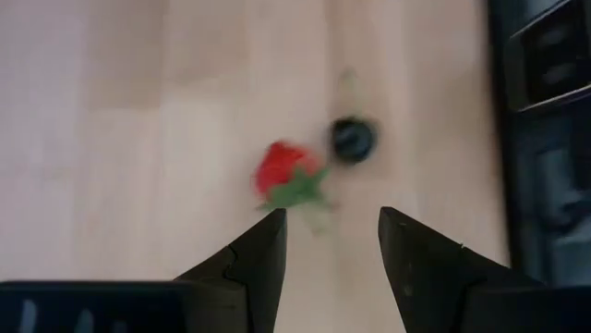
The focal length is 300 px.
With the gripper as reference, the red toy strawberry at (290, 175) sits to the left.
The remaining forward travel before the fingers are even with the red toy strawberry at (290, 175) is 3.1 cm.
